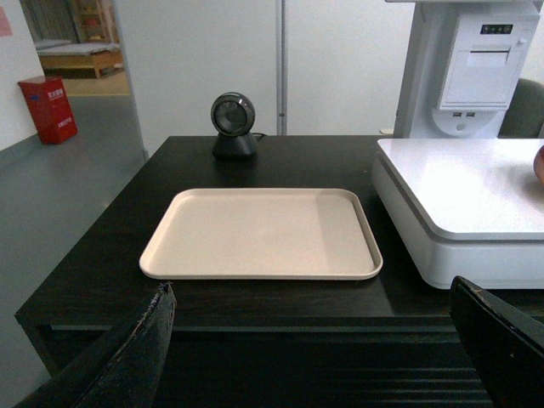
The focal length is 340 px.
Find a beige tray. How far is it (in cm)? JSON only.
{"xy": [216, 233], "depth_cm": 49.7}
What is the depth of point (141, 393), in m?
0.070
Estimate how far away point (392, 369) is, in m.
0.374
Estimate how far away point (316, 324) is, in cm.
36.5
